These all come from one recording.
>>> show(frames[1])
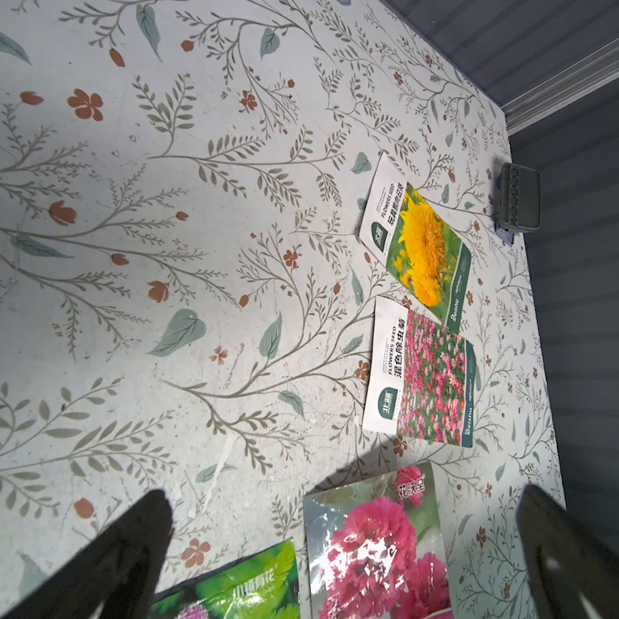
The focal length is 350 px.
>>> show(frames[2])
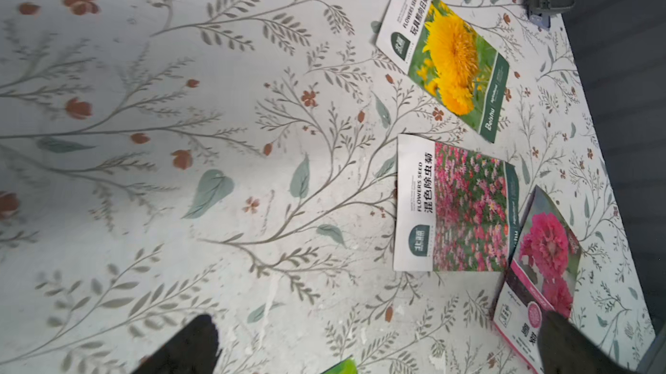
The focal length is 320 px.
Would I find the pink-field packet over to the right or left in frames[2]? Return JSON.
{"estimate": "right"}
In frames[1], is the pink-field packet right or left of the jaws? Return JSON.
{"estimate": "right"}
